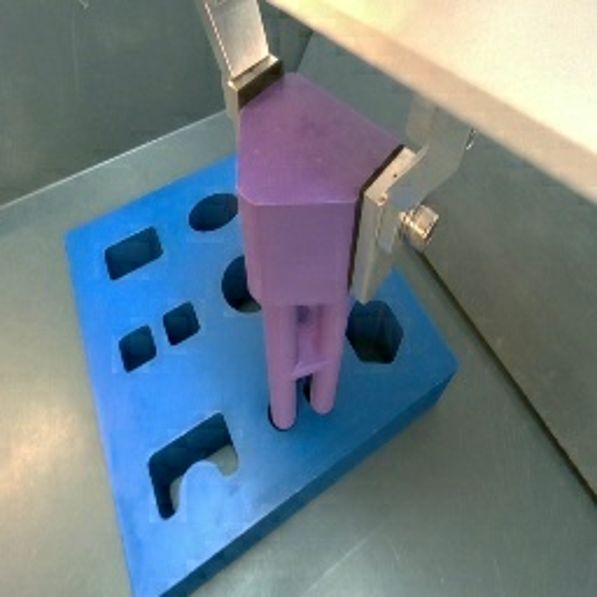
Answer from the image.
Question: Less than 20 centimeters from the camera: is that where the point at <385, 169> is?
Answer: yes

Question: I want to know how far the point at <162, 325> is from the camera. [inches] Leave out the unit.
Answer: 10.3

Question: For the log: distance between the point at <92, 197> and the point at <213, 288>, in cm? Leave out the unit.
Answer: 20.7

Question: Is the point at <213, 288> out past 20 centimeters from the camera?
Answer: yes

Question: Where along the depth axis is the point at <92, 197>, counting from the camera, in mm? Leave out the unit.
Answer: 389

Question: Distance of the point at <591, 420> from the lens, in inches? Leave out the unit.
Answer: 10.1

